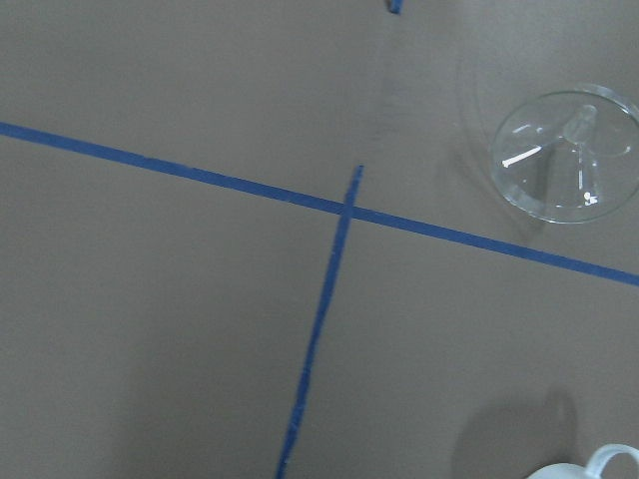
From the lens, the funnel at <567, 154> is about 415 millimeters away.
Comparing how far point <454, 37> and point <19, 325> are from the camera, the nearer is point <19, 325>.
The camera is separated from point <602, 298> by 414 millimeters.
